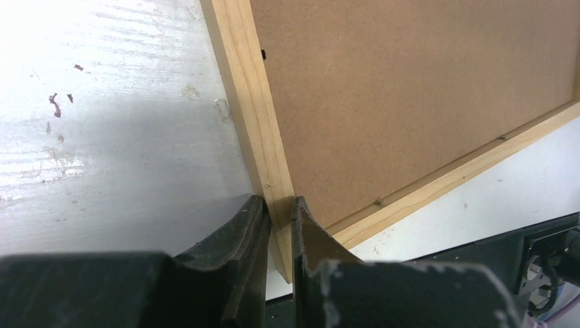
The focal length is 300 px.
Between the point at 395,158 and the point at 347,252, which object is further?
the point at 395,158

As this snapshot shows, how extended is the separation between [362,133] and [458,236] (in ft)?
0.500

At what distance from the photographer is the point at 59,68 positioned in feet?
0.345

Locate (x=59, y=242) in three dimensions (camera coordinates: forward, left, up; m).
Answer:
(0.117, 0.092, -0.030)

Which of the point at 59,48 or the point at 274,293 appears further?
the point at 274,293

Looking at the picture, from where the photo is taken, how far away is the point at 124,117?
118 millimetres

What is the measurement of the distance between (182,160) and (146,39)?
51mm

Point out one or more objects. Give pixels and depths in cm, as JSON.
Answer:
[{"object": "light wooden moulding", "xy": [243, 89], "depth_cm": 12.8}]

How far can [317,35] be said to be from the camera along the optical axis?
14.7cm

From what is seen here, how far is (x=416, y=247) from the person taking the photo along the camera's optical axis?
229 millimetres

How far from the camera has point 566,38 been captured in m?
0.256

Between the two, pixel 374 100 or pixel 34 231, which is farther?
pixel 374 100

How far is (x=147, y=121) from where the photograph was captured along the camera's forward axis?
0.122m

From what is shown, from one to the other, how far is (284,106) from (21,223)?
118 millimetres

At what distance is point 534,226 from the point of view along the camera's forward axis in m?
0.321

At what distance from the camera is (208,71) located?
0.129 metres

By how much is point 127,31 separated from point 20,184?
6.9 centimetres

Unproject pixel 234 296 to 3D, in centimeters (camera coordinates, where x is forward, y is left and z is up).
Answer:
(6.5, 1.2, -2.8)
